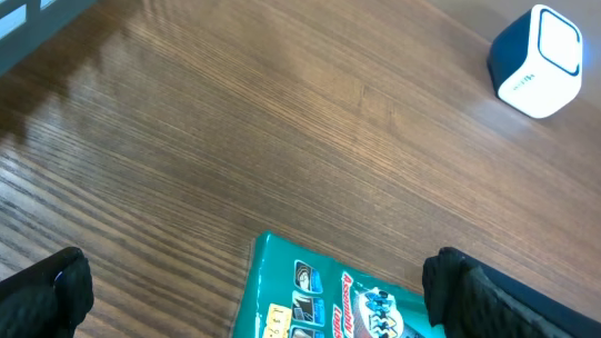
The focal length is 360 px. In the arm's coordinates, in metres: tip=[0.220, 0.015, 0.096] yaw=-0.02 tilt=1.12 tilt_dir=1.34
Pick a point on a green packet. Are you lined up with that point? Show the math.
Green packet: at (312, 298)
Going straight down, the gripper lands at: (170, 325)
Error right in the image ≈ 0.071 m
Error up in the image ≈ 0.015 m
Image right, in the arm's axes = (cos(yaw), sin(yaw)) = (cos(-0.02), sin(-0.02)) = (1.000, -0.020)
Image up, in the arm's axes = (-sin(yaw), cos(yaw)) = (0.020, 1.000)
Move = error right × image right + error up × image up = 0.071 × (1.000, -0.020) + 0.015 × (0.020, 1.000) = (0.071, 0.014) m
Goal = tip + move = (0.220, 0.015) + (0.071, 0.014) = (0.291, 0.029) m
Length of the move = √(0.071² + 0.014²) = 0.072 m
Lined up (within 0.02 m)? 0.072 ≥ 0.02, so no
